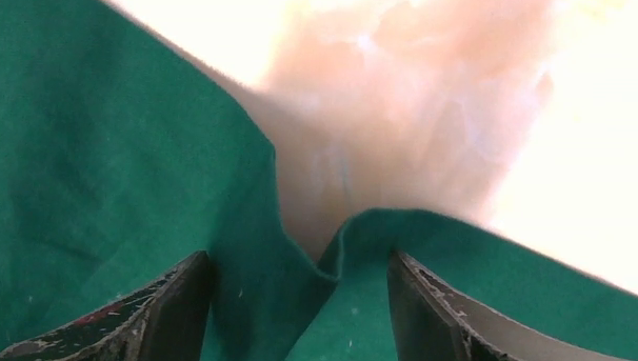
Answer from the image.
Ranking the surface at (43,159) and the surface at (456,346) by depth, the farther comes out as the surface at (43,159).
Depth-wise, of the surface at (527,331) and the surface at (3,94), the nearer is the surface at (527,331).
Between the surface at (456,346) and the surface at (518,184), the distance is 7.6 cm.
